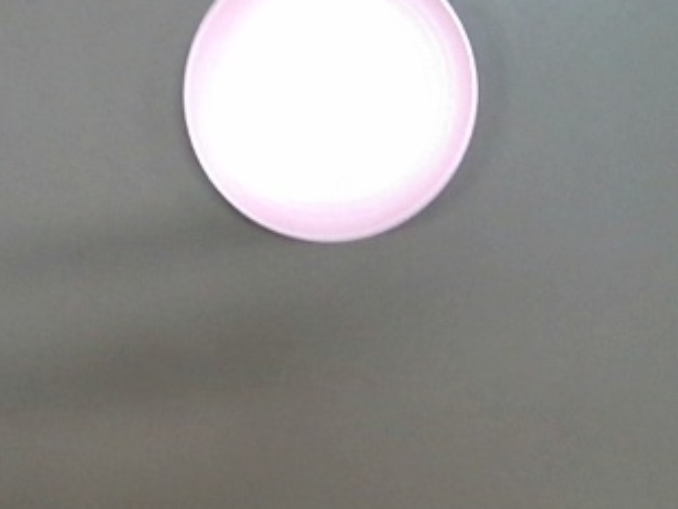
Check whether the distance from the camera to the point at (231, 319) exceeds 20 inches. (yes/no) yes
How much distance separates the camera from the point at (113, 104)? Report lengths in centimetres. Approximately 59.9 centimetres.
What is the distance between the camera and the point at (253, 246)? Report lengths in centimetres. Looks like 62.0 centimetres.
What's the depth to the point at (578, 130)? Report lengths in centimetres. I'd say 60.2 centimetres.
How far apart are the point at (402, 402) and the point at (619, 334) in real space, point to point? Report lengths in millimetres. Straight line: 161 millimetres.
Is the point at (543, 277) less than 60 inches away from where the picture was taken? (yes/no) yes
